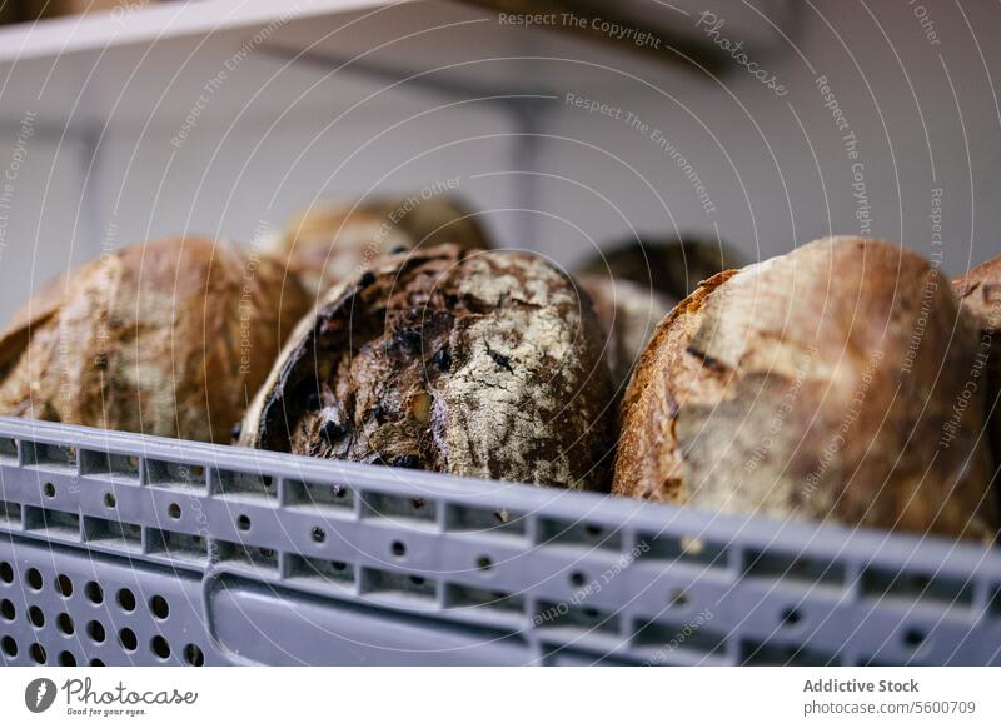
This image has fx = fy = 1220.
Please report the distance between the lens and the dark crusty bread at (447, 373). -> It's roughly 57.4 centimetres from the lens.
